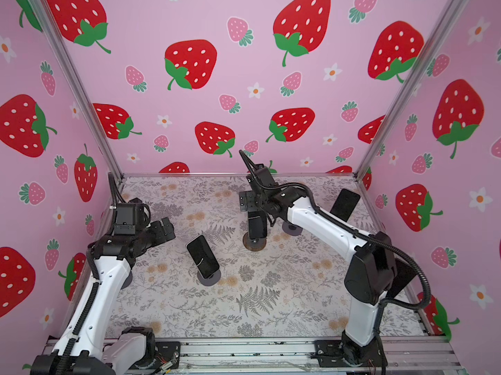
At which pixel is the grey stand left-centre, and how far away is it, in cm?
(209, 281), 89.9 cm
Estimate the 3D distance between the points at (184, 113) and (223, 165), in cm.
31.6
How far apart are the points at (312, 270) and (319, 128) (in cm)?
59.2
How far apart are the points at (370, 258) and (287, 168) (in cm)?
82.5
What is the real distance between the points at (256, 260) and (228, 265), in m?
0.106
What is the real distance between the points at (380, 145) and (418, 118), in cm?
21.4
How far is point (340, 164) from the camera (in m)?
1.225
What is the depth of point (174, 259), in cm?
95.6
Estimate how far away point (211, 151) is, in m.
1.161
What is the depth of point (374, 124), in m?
1.064
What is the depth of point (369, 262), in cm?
47.3
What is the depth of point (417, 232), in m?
0.896
